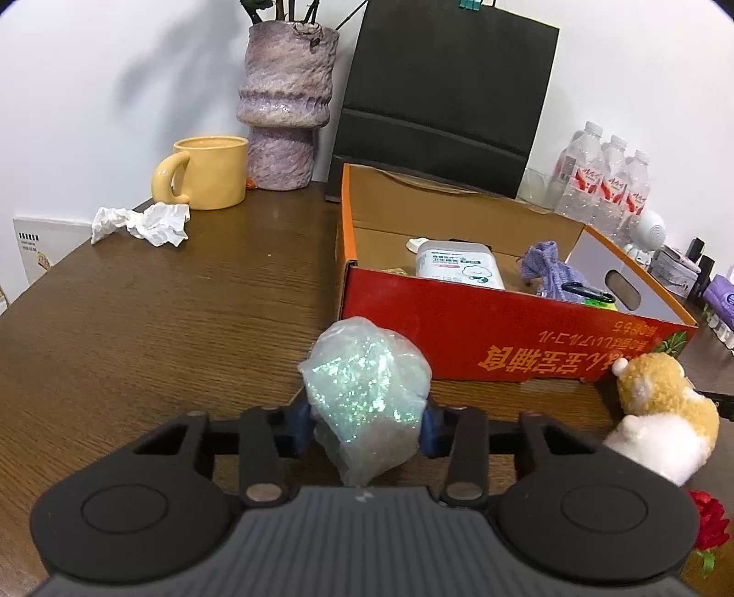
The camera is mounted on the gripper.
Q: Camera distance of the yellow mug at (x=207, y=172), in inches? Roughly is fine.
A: approximately 13 inches
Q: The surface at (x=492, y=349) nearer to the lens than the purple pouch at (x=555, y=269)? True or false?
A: true
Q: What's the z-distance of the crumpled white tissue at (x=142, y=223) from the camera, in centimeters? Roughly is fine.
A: approximately 28 centimeters
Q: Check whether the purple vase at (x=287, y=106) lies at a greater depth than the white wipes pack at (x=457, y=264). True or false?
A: true
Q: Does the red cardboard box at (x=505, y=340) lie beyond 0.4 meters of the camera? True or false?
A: false
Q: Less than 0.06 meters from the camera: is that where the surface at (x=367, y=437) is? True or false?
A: false
